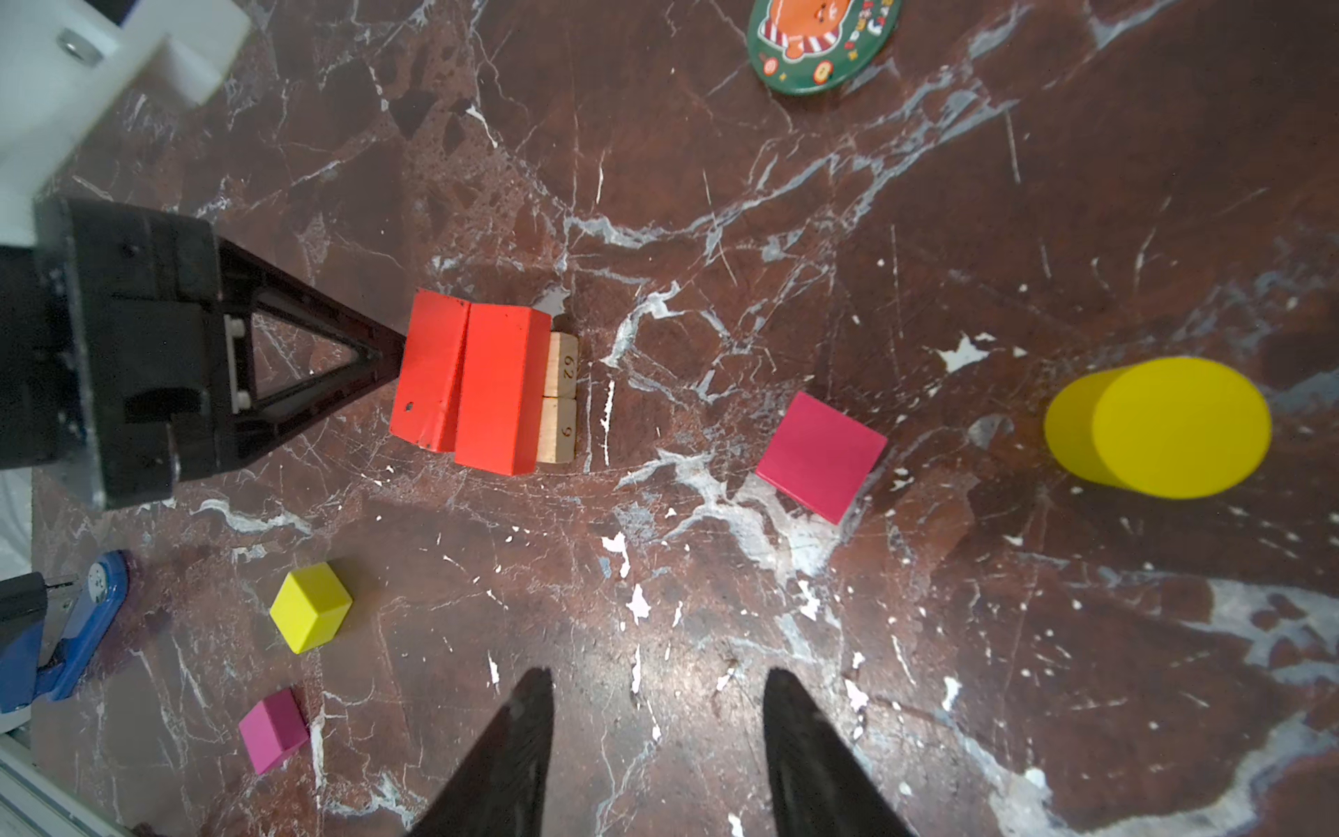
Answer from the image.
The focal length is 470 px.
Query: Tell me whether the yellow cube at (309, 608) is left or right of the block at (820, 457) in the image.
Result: Left.
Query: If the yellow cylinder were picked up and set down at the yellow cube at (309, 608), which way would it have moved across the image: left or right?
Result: Left.
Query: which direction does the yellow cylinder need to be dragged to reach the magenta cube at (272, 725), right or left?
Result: Left.
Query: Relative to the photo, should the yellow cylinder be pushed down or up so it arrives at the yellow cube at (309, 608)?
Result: Down.
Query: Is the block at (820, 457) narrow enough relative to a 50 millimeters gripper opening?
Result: Yes.
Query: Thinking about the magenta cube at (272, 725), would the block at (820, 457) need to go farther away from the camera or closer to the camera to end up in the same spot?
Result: Farther.
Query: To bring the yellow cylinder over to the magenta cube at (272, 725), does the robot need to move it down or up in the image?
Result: Down.
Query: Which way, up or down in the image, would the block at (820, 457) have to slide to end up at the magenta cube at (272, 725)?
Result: Down.
